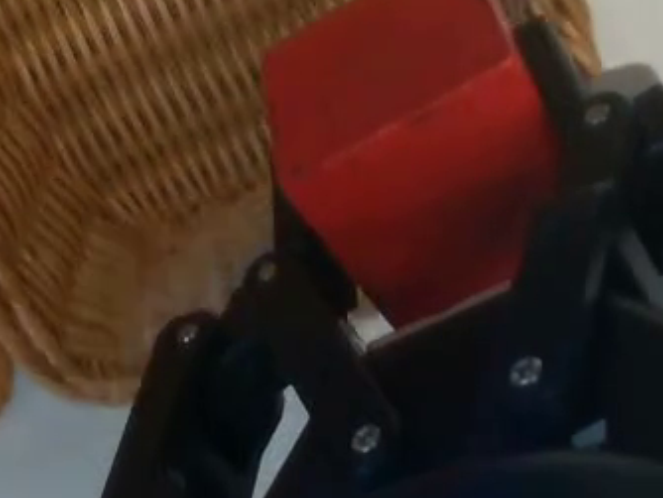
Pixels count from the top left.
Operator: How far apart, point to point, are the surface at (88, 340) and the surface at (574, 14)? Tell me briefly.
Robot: Looks like 17.6 cm.
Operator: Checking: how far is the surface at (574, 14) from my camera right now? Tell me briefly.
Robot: I'd estimate 33.3 cm.
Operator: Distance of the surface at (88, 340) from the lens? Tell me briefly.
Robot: Looks like 37.9 cm.
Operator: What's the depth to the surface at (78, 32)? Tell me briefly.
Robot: It's roughly 36.9 cm from the lens.
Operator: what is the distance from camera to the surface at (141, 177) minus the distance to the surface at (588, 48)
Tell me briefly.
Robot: 5.7 cm behind.
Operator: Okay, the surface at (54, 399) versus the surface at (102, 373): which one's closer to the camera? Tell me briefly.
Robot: The surface at (102, 373) is closer to the camera.
